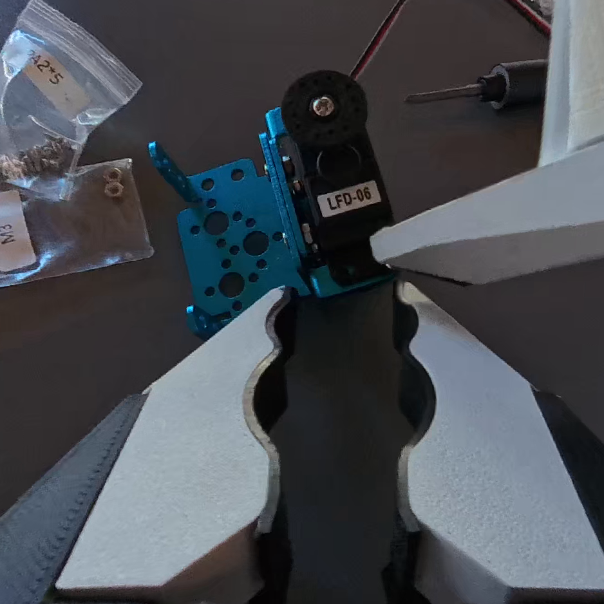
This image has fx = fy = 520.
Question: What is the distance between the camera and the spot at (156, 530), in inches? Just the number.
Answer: 2.8

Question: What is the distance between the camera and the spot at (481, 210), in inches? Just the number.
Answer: 3.6

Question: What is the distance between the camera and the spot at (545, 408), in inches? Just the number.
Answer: 3.4

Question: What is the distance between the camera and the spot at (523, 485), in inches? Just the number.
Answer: 2.8

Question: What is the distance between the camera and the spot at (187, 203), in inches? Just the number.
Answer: 6.9

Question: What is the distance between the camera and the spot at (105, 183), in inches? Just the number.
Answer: 7.1

